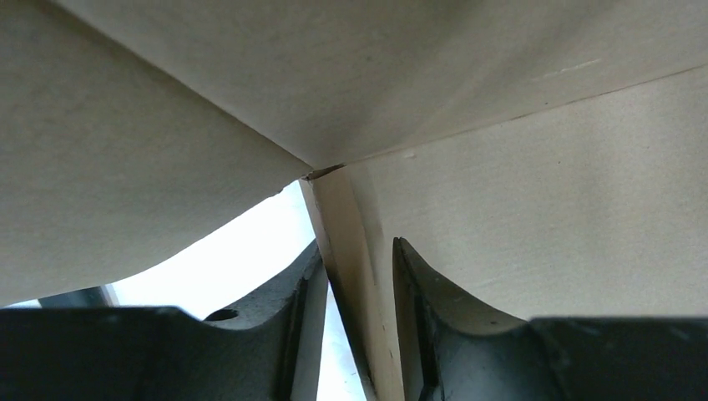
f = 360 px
From the camera, how far is the point at 508,230?
The camera is 16.8 cm from the point at 508,230.
Distance of the point at 625,209 from the lens?
Somewhere near 16.3 cm.
Compute the depth of the point at 432,214 in camera coordinates.
Estimated at 16.9 cm.
Distance of the point at 573,233 from the lens?
16.7 cm.
Judging from the image, how far is the point at 552,145 from the point at 508,230?
About 4.2 cm.
How far back from the lens is the point at 552,145?
I'd estimate 16.1 cm.
